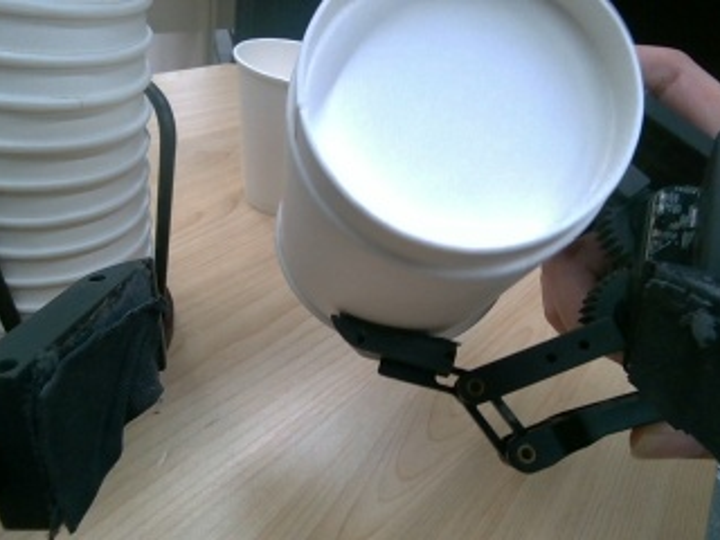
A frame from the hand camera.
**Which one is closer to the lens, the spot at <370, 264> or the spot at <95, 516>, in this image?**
spot at <370, 264>

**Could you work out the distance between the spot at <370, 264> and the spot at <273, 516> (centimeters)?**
14.2

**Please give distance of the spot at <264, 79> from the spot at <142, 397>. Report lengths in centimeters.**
26.0

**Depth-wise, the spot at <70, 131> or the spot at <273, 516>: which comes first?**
spot at <70, 131>

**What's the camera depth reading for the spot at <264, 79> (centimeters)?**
30.3

